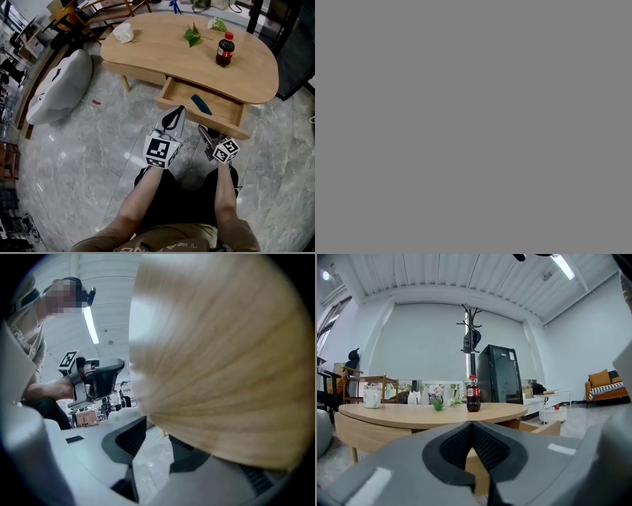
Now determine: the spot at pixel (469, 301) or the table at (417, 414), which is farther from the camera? the spot at pixel (469, 301)
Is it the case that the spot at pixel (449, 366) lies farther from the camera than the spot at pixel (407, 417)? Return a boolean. true
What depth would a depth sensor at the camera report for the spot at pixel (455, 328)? 1.52 m
